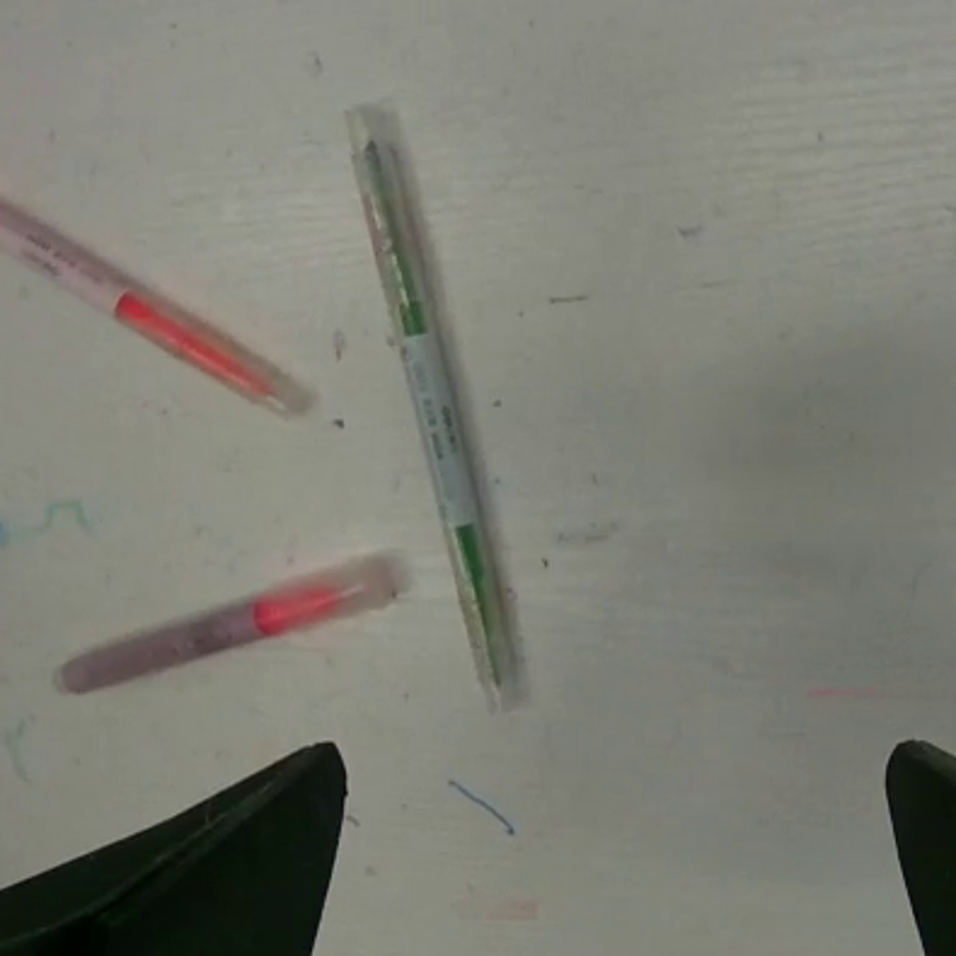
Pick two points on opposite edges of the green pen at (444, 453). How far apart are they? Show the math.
Physical span ≈ 15.4 cm
Endpoints: (365, 108), (502, 705)
Apparent span = √((502 − 365)² + (705 − 108)²) = 613 px
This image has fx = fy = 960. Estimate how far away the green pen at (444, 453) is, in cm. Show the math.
Distance = focal length × physical span / apparent span = 960 × 15.4 / 613 = 24.1 cm
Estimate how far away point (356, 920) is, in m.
0.300
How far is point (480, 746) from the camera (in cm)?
27.0
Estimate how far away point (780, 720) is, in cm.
24.6
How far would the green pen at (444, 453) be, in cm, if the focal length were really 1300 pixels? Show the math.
Distance = focal length × physical span / apparent span = 1300 × 15.4 / 613 = 32.7 cm
